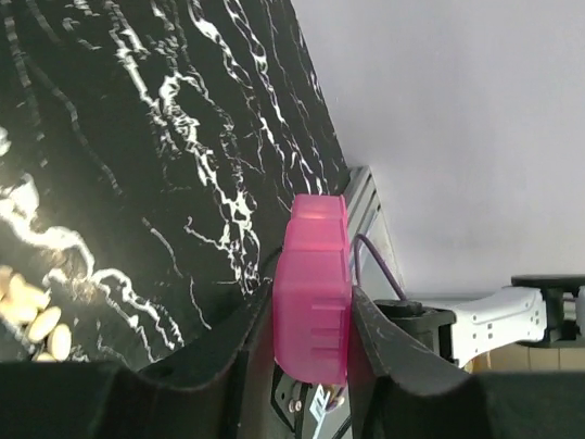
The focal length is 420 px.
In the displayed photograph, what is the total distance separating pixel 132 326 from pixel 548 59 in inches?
21.08

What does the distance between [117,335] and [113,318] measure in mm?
11

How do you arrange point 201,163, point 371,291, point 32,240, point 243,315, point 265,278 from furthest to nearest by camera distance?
point 371,291, point 265,278, point 201,163, point 32,240, point 243,315

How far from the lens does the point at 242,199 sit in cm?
38.8

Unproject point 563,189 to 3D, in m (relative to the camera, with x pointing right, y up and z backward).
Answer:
(0.393, 0.044, -0.591)

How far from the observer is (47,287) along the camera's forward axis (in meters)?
0.229

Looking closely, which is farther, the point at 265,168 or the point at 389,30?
the point at 389,30

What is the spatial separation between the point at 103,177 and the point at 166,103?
0.082 metres

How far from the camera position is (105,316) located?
0.845 ft

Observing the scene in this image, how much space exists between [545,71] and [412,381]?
568mm

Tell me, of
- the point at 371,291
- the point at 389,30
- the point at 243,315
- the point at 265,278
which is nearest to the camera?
the point at 243,315

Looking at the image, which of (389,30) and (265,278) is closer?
(265,278)

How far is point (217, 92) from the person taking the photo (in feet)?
1.217

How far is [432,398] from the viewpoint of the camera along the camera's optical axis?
0.141 feet

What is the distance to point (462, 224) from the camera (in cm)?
68.4

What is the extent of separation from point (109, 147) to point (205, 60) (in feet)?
0.432

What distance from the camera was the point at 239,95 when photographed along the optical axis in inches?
15.65

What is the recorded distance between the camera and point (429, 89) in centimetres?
57.1

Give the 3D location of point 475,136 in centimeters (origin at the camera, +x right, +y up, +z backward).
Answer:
(25.9, 11.7, -58.8)

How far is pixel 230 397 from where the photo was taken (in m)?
0.064

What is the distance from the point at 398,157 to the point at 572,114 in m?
0.234

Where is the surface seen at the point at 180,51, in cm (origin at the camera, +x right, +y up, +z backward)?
(-8.6, 13.0, -33.6)
